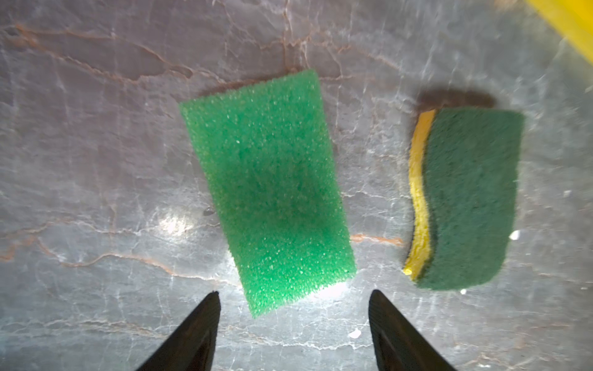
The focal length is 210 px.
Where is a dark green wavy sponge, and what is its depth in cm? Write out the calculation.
Position in the image: (258, 129)
Edges: (216, 210), (333, 169)
Span in the image = sqrt((333 - 216)^2 + (210 - 169)^2) = 124 px
Physical span ≈ 6.5 cm
Depth = focal length * physical span / span in the image = 210 * 6.5 / 124 = 11.0 cm
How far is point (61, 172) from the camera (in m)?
0.107
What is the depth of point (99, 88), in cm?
10.4
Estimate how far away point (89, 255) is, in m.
0.117
